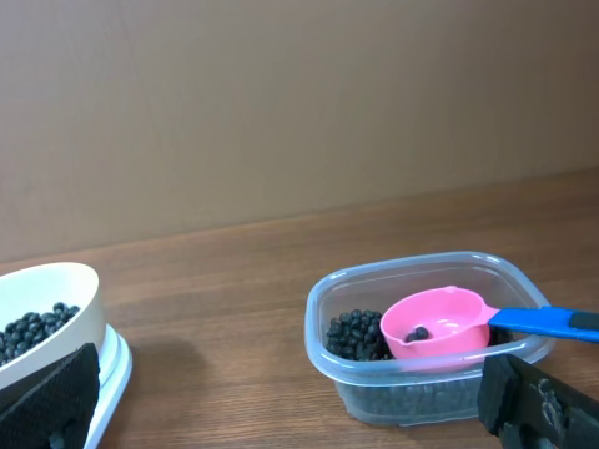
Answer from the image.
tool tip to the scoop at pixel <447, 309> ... 24.9 centimetres.
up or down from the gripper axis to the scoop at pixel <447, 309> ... Down.
